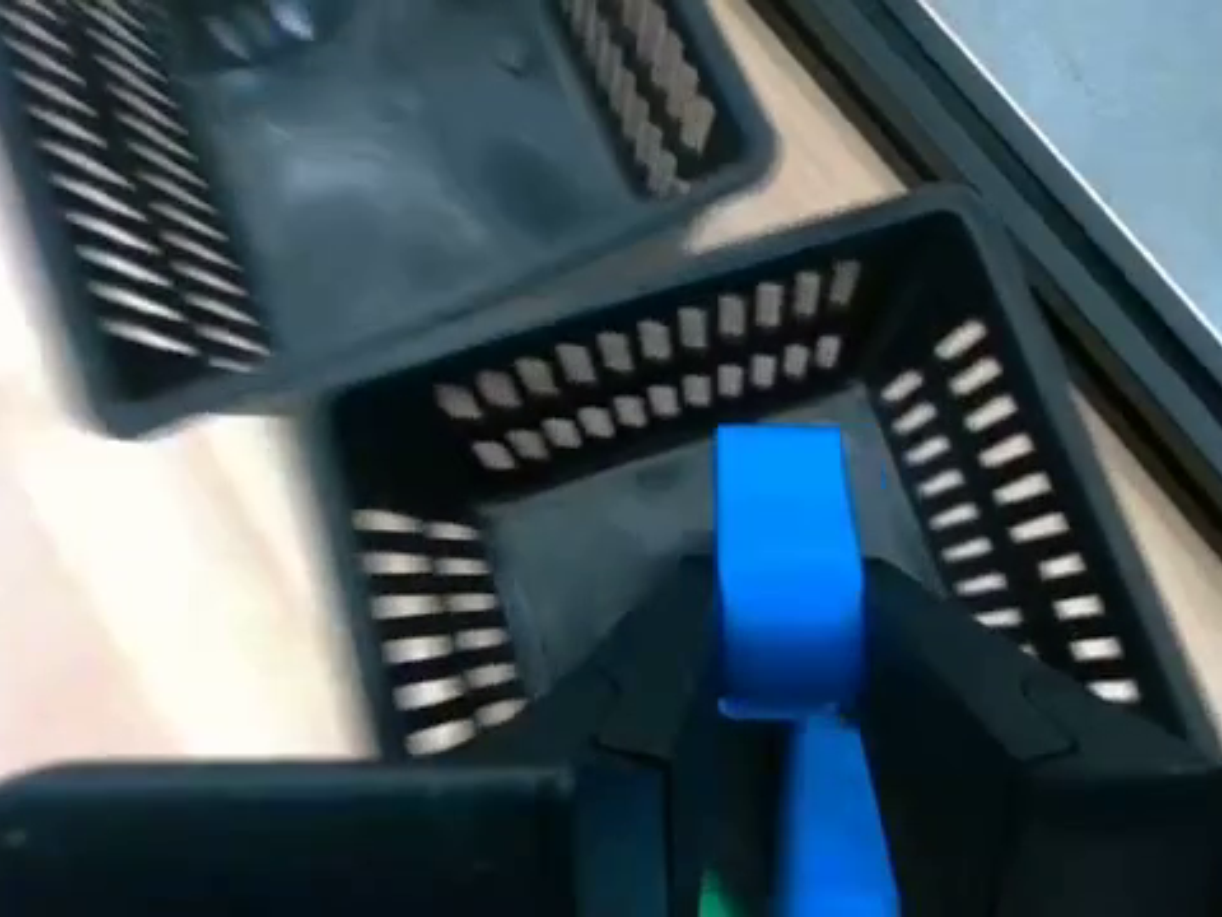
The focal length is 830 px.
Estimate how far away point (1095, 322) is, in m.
0.16
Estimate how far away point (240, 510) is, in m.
0.17
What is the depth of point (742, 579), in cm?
9.6
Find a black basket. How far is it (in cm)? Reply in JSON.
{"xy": [306, 192], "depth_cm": 18.2}
